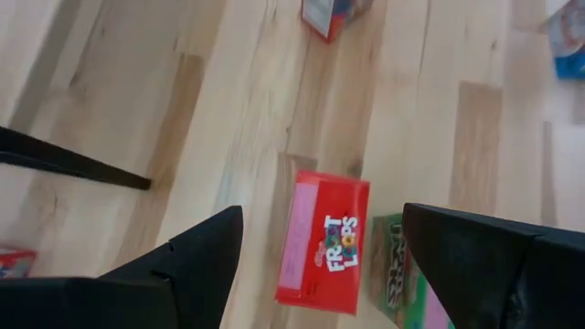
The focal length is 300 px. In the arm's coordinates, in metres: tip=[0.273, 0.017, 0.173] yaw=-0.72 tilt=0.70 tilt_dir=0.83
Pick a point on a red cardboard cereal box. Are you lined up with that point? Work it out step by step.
Red cardboard cereal box: at (322, 257)
Where the gripper would land, going straight down: (313, 236)
Gap right in the picture ≈ 0.004 m
Gap up in the picture ≈ -0.011 m
Picture right, in the arm's axes = (cos(yaw), sin(yaw)) = (cos(-0.72), sin(-0.72)) = (0.752, -0.659)
Picture up, in the arm's axes = (-sin(yaw), cos(yaw)) = (0.659, 0.752)
Move = gap right × picture right + gap up × picture up = 0.004 × (0.752, -0.659) + (-0.011) × (0.659, 0.752) = (-0.004, -0.011) m
New position = tip + move = (0.273, 0.017) + (-0.004, -0.011) = (0.269, 0.006) m
Length of the move = √((-0.004)² + (-0.011)²) = 0.012 m
Lined up (within 0.02 m)? 0.012 < 0.02, so yes
